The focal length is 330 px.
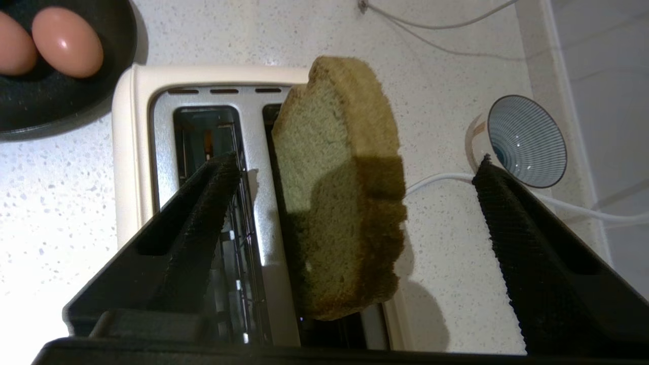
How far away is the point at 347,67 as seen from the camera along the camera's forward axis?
10.8cm

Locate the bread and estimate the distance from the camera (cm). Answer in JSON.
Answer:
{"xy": [339, 192], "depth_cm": 10.7}

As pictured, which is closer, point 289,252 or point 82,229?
point 289,252

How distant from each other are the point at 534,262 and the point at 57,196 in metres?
0.328

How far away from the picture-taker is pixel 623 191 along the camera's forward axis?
1.275 feet

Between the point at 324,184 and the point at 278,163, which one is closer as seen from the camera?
the point at 324,184

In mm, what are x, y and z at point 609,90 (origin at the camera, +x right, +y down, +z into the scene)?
(365, -118, 416)

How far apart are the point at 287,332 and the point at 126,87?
0.131 metres

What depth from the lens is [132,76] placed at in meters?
0.148

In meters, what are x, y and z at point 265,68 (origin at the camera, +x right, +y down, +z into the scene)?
(-0.033, -0.061, 0.175)

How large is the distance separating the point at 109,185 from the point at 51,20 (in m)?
0.136

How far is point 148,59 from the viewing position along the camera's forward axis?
31.8 centimetres

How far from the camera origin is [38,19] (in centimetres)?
25.4

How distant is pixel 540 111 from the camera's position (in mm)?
406

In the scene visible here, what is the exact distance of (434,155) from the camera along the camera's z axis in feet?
1.326

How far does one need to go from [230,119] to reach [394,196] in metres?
0.100

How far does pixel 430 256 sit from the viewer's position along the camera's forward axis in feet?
1.188

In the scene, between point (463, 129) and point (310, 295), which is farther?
point (463, 129)
